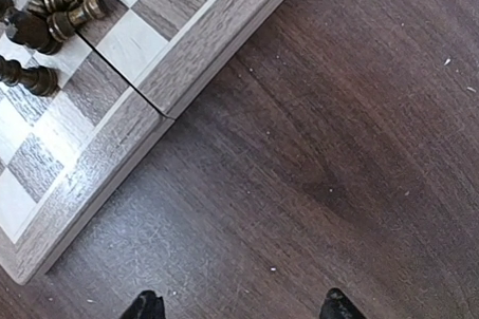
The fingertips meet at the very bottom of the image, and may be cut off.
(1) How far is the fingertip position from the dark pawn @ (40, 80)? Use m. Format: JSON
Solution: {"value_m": 0.15}
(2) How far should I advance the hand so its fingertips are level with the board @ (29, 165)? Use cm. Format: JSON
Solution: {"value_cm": 9}
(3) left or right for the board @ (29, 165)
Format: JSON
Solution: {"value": "left"}
